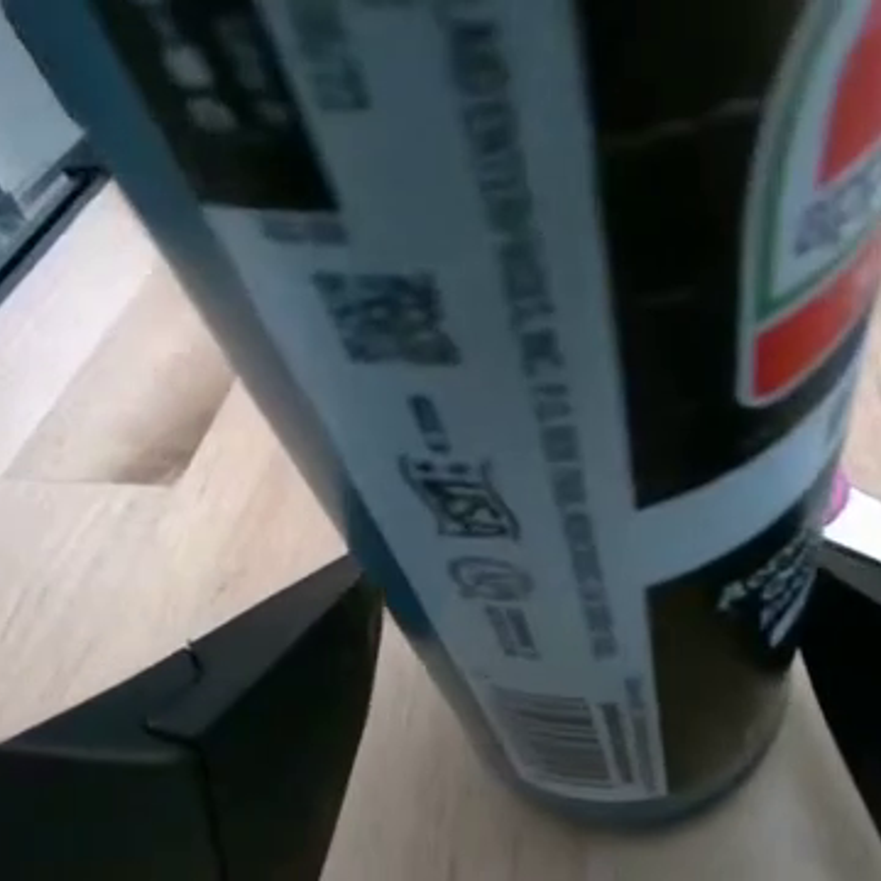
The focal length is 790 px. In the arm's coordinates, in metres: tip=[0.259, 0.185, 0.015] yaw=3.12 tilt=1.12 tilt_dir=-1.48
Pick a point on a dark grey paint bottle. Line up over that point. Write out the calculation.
Dark grey paint bottle: pixel (529, 370)
Spot straight below the gripper: (612, 684)
Error right in the picture ~ 0.006 m (measured in the arm's xy plane; from this camera angle, the point appears left of the landing spot)
Error up in the picture ~ -0.024 m (measured in the arm's xy plane; from this camera angle, the point appears above the landing spot)
Picture right, in the arm's axes = (cos(yaw), sin(yaw)) = (cos(3.12), sin(3.12)) = (-1.000, 0.022)
Picture up, in the arm's axes = (-sin(yaw), cos(yaw)) = (-0.022, -1.000)
Move = error right * picture right + error up * picture up = 0.006 * (-1.000, 0.022) + (-0.024) * (-0.022, -1.000) = (-0.005, 0.024) m
Target = tip + move = (0.259, 0.185) + (-0.005, 0.024) = (0.254, 0.209) m
Length of the move = sqrt((-0.005)**2 + 0.024**2) = 0.025 m
Lined up to begin with (within 0.02 m)? 0.025 >= 0.02, so no
